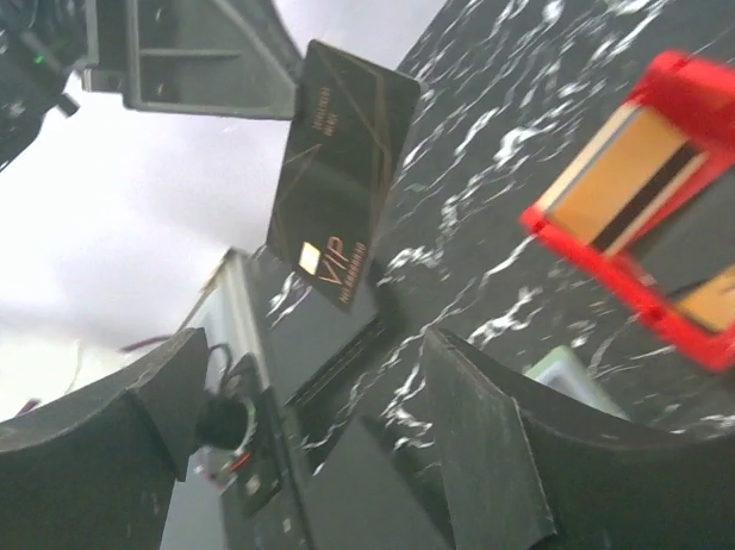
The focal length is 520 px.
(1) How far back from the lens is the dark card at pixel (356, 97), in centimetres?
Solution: 16.9cm
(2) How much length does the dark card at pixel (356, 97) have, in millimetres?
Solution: 82mm
